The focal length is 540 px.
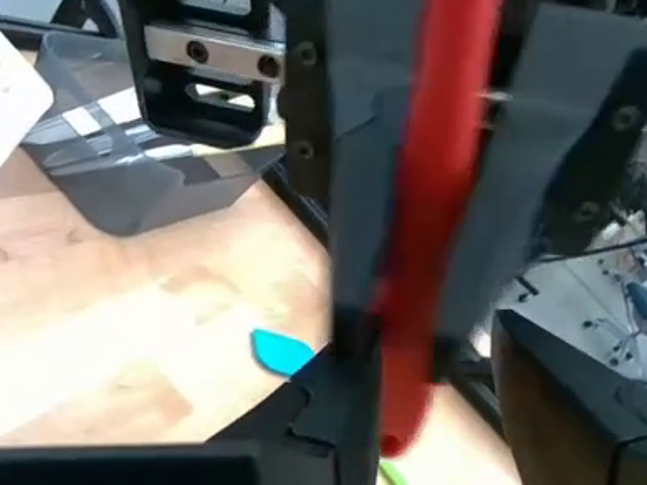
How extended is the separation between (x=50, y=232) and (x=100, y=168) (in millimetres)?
55

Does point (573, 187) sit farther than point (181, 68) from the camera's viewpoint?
No

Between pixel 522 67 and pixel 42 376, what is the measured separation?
11.86 inches

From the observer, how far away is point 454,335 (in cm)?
9.3

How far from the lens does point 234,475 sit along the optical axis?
3.7 cm

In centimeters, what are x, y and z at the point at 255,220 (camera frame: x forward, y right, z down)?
(56.2, -6.7, -2.2)

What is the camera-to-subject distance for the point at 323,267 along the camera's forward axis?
58.3 cm

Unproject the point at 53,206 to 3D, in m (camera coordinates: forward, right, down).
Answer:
(0.405, -0.191, -0.026)

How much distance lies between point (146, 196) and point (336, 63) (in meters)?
0.314

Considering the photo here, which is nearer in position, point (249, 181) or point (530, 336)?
point (530, 336)

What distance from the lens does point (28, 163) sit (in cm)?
41.8

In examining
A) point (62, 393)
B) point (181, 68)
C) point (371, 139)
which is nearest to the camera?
point (371, 139)

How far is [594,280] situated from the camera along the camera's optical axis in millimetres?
4510

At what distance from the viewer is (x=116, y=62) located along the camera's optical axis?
469mm

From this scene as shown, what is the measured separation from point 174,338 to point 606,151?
327 millimetres

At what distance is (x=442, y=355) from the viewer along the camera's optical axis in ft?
0.313

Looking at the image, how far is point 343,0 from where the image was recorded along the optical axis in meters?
0.120

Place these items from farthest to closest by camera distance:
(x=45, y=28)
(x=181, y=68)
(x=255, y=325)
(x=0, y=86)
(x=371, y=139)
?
1. (x=45, y=28)
2. (x=255, y=325)
3. (x=0, y=86)
4. (x=181, y=68)
5. (x=371, y=139)

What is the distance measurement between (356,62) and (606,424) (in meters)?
0.086

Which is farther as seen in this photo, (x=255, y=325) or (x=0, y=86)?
(x=255, y=325)

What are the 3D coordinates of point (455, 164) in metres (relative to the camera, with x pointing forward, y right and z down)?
(0.090, 0.023, -0.013)

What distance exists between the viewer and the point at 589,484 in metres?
0.063
